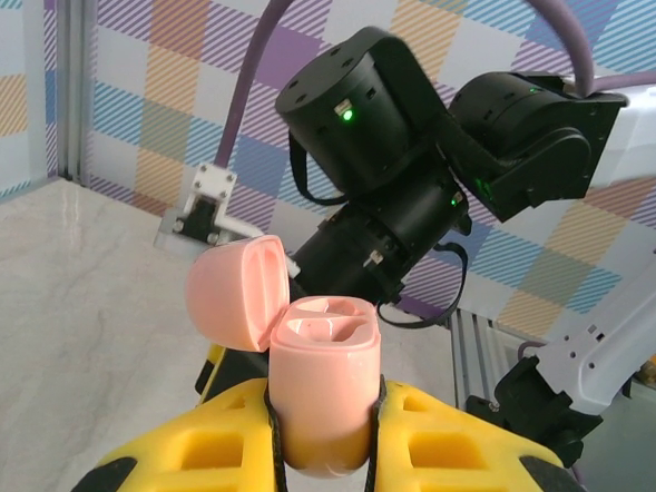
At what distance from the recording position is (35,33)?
2.083 feet

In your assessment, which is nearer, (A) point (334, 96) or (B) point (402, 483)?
(B) point (402, 483)

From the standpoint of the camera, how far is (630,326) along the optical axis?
37.5cm

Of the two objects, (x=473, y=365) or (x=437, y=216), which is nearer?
(x=437, y=216)

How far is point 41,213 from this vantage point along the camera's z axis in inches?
25.36

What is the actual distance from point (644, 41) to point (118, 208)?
2.585 ft

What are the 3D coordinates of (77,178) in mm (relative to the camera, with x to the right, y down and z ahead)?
(-461, -124, 795)

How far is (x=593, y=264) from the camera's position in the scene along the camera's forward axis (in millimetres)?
701

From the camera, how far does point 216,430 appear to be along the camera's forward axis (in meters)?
0.069

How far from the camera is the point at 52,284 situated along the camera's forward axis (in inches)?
21.00

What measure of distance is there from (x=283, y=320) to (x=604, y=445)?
2.264 feet

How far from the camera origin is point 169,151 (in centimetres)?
76.2

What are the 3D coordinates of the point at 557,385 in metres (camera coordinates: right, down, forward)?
(0.216, 0.132, 0.411)

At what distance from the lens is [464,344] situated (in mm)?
694

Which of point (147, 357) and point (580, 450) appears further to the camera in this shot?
point (147, 357)

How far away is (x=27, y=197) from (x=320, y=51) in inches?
19.74

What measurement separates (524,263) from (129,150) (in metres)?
0.709
